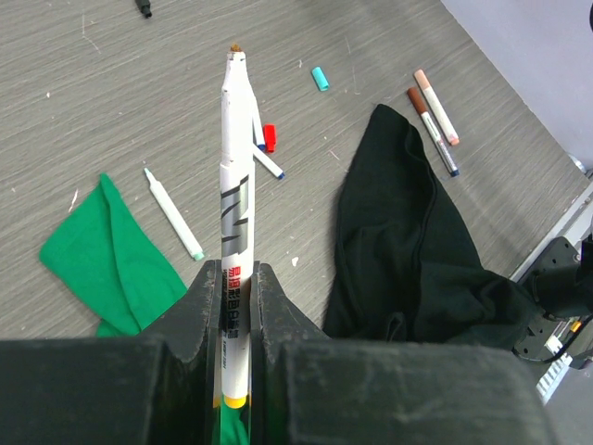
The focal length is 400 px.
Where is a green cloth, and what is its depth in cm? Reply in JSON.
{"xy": [101, 255], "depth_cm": 38.1}
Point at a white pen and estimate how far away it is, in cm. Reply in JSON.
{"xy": [237, 166], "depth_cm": 11.1}
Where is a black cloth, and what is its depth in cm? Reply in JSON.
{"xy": [417, 292], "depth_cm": 42.1}
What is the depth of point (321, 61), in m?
0.546
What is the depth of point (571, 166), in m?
0.631
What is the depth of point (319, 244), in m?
0.460
